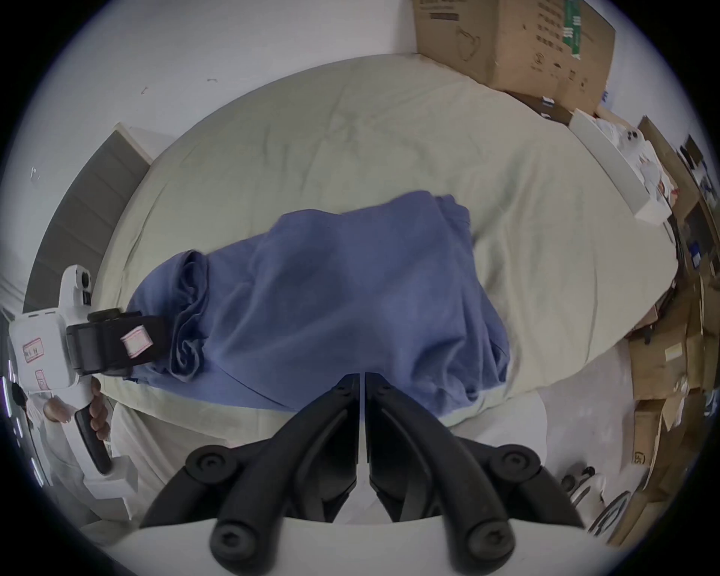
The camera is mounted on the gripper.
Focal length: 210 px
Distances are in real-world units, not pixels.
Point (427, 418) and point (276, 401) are 0.138 m apart.
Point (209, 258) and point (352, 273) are 0.184 m apart.
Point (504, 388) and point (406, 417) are 0.124 m apart.
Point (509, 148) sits 0.215 m from the camera.
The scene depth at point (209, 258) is 0.214 m.
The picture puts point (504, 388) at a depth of 0.133 m.
